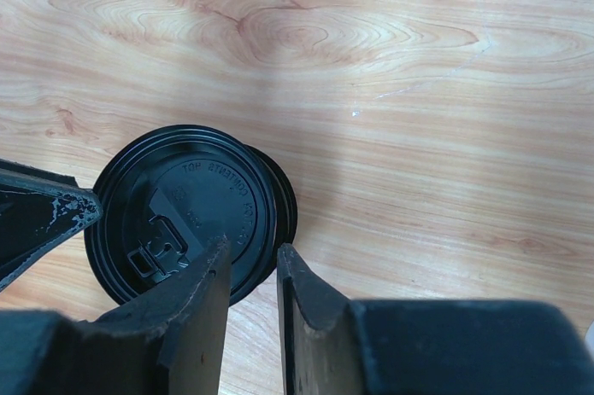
end effector lateral offset to the black lid ... 3.1 cm to the left
gripper approach offset of the black lid ... 3.7 cm
